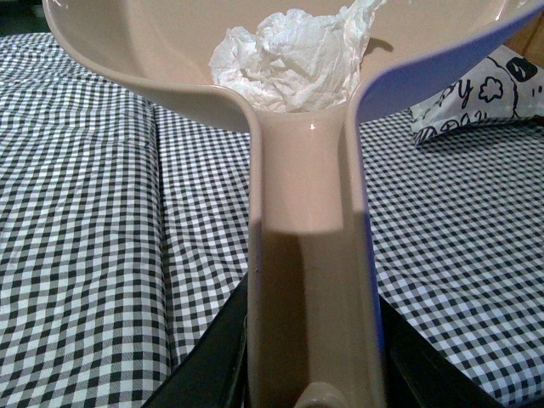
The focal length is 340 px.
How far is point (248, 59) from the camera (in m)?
0.15
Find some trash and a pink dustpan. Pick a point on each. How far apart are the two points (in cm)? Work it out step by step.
Trash: at (290, 64), depth ≈ 14.1 cm
Pink dustpan: at (310, 247), depth ≈ 9.4 cm
Offset in the image plane ≈ 7.1 cm
Depth offset = 14.1 - 9.4 = 4.7 cm
Distance = sqrt(offset in the image plane^2 + depth offset^2) = sqrt(7.1^2 + 4.7^2) = 8.5 cm
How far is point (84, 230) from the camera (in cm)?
50.5
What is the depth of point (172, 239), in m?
0.60
